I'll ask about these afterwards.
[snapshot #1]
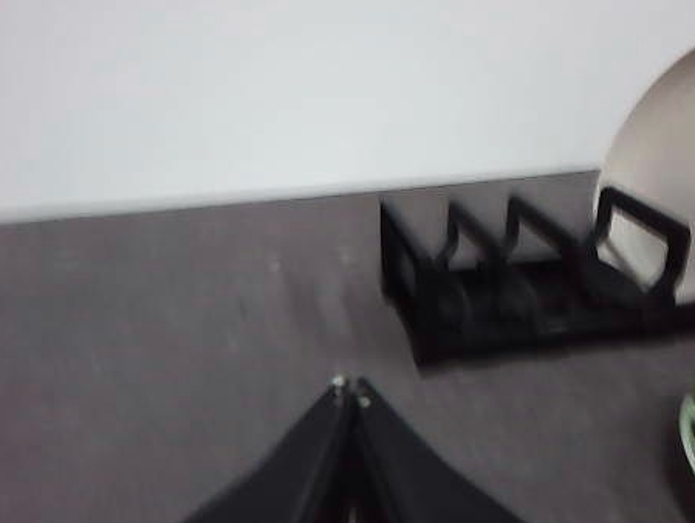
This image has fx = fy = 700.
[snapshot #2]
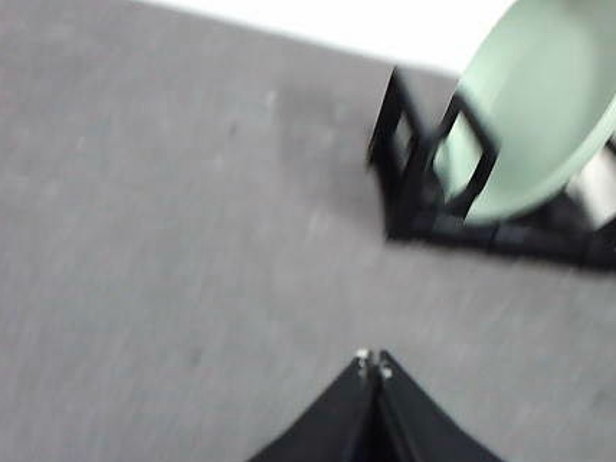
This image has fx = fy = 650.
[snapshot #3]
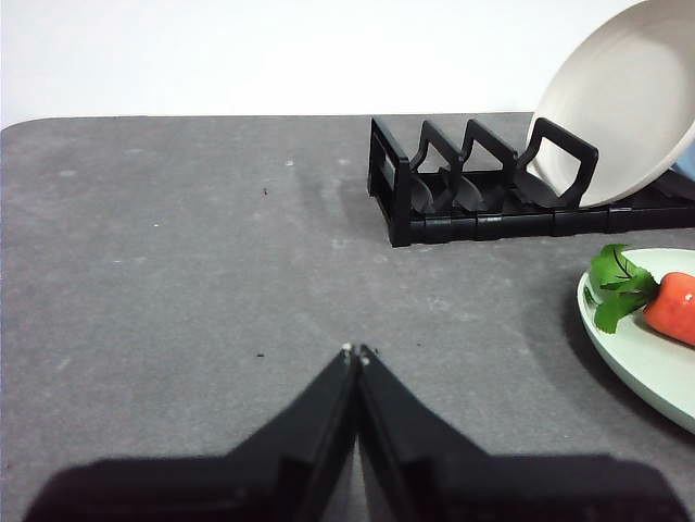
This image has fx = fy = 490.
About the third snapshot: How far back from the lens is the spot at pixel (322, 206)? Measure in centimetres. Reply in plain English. In camera coordinates, the spot at pixel (322, 206) has a depth of 48.5 cm.
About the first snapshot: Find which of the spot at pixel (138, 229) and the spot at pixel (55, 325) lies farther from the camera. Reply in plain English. Of the two, the spot at pixel (138, 229) and the spot at pixel (55, 325), the farther is the spot at pixel (138, 229).
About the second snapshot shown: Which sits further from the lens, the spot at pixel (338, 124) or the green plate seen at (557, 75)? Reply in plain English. Measured from the camera, the farther of the green plate seen at (557, 75) and the spot at pixel (338, 124) is the spot at pixel (338, 124).
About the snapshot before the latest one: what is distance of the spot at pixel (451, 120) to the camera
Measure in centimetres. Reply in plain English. The distance from the camera to the spot at pixel (451, 120) is 50.9 cm.
